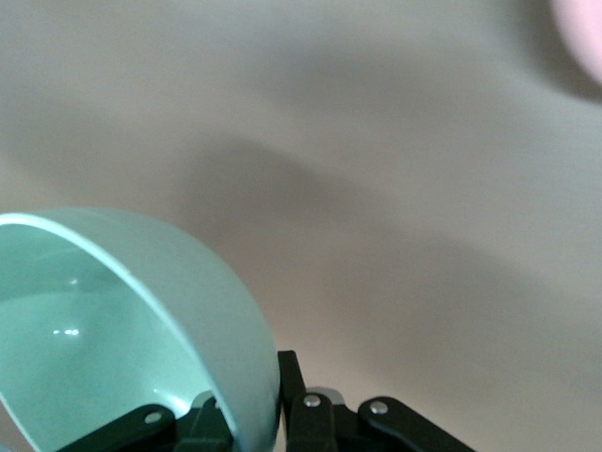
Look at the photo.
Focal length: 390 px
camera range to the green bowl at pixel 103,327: 17.3 cm
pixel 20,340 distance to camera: 15.1 cm
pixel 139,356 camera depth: 17.9 cm
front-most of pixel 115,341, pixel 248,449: pixel 248,449
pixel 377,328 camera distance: 30.1 cm
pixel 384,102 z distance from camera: 24.2 cm
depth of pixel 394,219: 26.6 cm
